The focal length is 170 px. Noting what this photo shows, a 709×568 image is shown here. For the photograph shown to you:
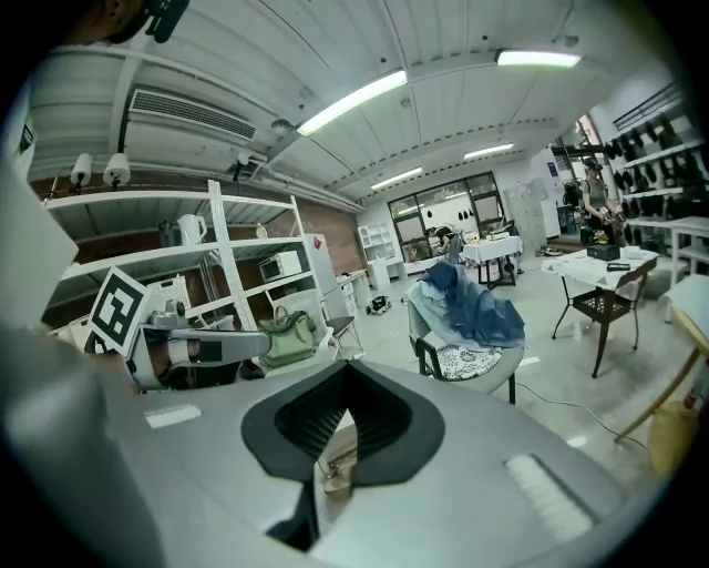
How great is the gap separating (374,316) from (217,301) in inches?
86.12

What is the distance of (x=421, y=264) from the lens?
473.4cm

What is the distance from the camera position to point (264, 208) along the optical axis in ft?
5.418

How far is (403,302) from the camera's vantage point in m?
2.910

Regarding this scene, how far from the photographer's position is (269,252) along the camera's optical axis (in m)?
2.059

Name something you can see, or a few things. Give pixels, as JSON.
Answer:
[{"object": "case", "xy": [332, 465]}]

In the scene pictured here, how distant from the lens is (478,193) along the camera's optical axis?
3705mm

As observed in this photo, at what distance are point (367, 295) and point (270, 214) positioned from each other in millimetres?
2285

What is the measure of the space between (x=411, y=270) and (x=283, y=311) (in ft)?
14.017

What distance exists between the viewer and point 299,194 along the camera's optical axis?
9.132ft

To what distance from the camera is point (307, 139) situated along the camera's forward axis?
75.58 inches

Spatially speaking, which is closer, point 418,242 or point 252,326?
point 252,326

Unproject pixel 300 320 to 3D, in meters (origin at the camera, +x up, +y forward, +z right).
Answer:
(-0.308, 1.255, -0.398)

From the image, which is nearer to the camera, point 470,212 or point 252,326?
point 252,326

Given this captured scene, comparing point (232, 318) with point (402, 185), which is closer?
point (232, 318)

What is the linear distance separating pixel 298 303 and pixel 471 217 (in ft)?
16.505

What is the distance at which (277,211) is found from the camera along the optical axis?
185.4 cm

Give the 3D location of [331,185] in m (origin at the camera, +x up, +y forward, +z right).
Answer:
(2.226, 3.633, -0.476)
